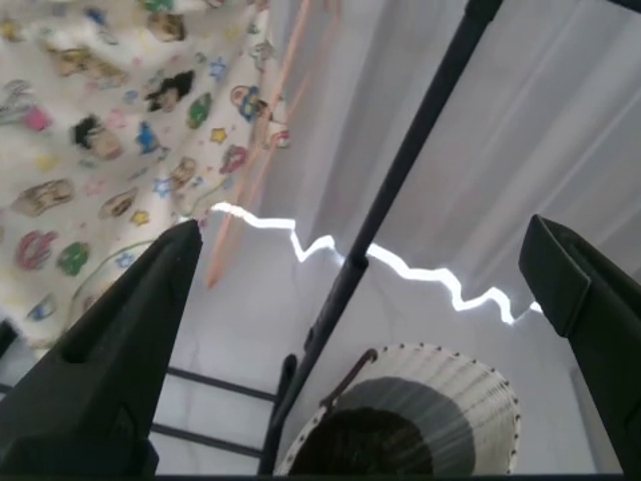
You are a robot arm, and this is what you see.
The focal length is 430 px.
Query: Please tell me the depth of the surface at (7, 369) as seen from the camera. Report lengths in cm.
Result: ~105.3 centimeters
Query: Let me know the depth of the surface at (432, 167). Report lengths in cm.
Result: ~121.0 centimeters
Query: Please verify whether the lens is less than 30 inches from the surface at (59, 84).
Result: yes
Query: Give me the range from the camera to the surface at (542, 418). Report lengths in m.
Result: ~1.334 meters
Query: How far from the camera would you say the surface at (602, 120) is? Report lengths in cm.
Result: ~101.5 centimeters
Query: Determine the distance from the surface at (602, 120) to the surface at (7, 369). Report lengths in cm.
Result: ~156.8 centimeters
